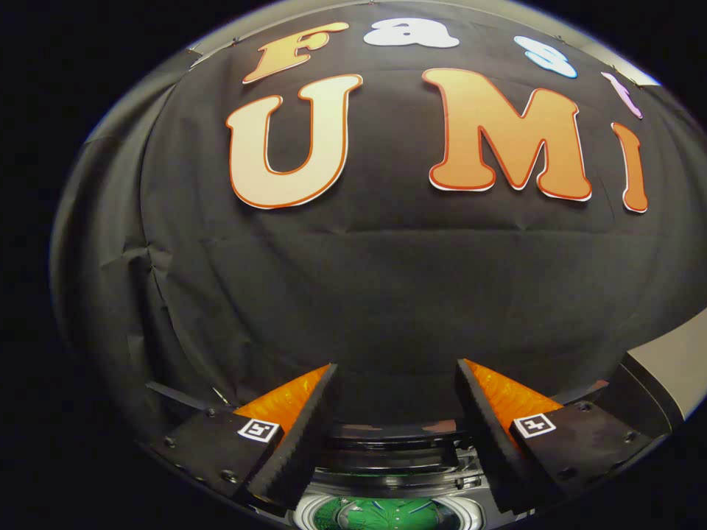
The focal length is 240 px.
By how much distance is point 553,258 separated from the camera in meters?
0.380

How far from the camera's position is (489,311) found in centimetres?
43.8

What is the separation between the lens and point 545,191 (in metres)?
0.351

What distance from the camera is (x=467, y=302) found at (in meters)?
0.444

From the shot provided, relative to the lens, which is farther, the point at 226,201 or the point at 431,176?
the point at 226,201

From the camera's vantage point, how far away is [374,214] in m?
0.445

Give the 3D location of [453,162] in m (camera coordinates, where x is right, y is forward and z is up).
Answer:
(0.175, 0.383, 0.223)

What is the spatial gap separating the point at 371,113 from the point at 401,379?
690mm

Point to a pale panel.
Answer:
(690, 361)

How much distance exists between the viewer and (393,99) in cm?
37.8

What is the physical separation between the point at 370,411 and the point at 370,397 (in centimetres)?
8.1

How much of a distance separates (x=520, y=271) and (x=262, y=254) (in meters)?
0.556

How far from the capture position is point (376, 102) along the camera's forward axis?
38.7cm

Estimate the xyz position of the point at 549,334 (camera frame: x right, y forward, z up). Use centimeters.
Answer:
(46.4, 41.6, -19.3)

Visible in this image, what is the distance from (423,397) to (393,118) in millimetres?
754

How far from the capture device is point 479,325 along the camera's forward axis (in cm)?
44.9

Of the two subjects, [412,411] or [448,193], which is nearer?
[448,193]

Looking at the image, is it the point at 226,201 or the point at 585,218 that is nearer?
the point at 585,218
